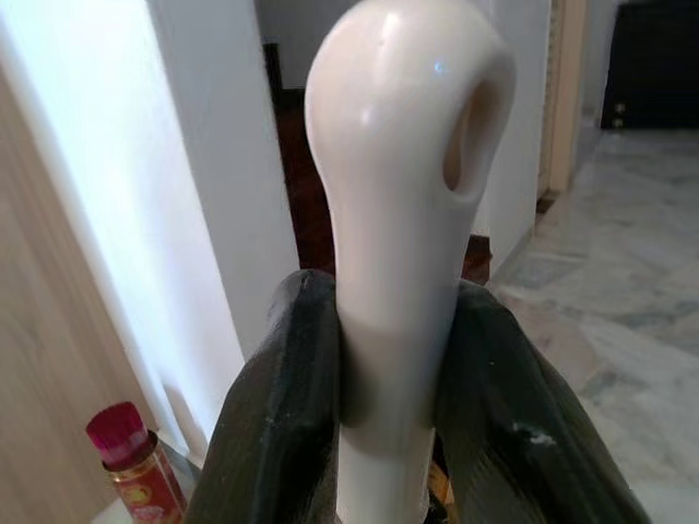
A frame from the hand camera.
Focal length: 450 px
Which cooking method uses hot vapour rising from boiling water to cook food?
Steaming

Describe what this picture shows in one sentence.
A gripper with two dark fingers holds a smooth cream-coloured handle with a hole near its rounded end, with a small bottle to the left and a marble-like floor in the background.

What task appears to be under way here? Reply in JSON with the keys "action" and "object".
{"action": "gripping", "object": "cream handle with a hole near its end"}

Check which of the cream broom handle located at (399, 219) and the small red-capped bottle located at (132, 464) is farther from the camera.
The small red-capped bottle.

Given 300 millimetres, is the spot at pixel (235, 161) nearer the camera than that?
No.

